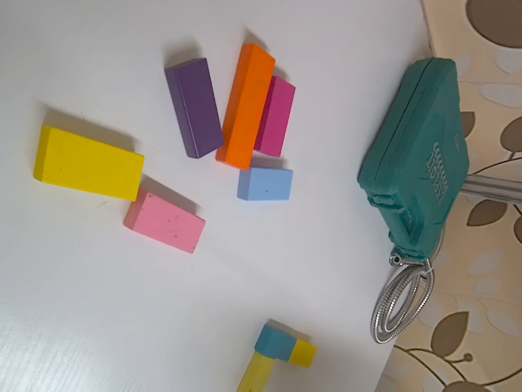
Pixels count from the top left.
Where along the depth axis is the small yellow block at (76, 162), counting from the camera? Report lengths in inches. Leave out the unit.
8.3

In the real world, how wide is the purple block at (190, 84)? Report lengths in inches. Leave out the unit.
1.2

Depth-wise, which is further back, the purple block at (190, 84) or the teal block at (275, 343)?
teal block

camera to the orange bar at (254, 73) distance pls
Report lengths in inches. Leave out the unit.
11.3

